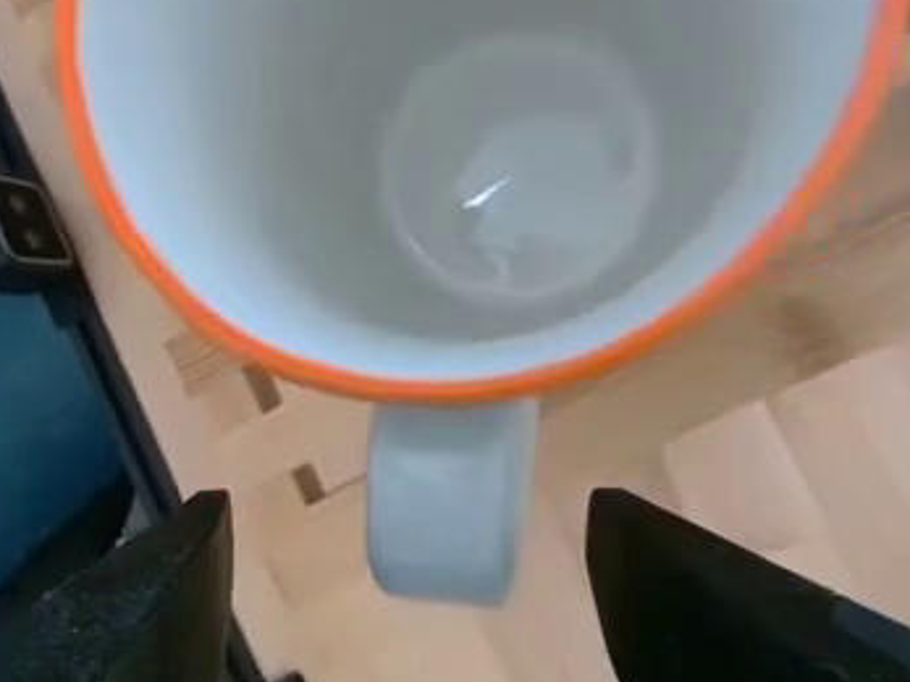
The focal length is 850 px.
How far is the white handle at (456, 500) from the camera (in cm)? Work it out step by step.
Real size ≈ 1.8 cm
Opposite edges: (372, 498), (529, 502)
Apparent size = sqrt((529 - 372)^2 + (502 - 498)^2) = 157 px
Distance from the camera = focal length * real size / apparent size = 850 * 1.8 / 157 = 9.7 cm
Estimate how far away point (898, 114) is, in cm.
16.8
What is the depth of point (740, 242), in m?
0.077
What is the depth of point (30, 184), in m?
0.388
